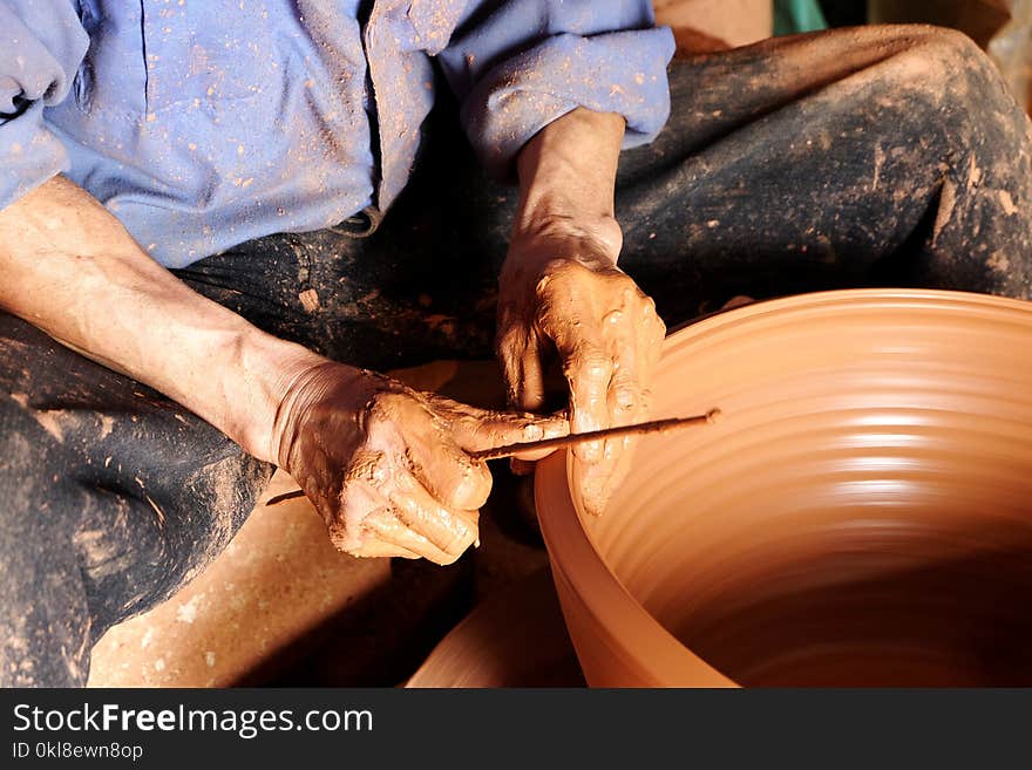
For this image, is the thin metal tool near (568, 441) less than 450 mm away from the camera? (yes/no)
No
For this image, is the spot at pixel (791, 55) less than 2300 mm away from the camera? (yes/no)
Yes
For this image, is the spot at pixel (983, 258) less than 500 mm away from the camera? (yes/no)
No
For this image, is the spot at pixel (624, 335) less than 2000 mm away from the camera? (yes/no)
Yes
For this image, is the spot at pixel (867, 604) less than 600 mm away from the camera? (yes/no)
No
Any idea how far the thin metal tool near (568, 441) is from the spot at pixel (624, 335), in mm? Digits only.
90
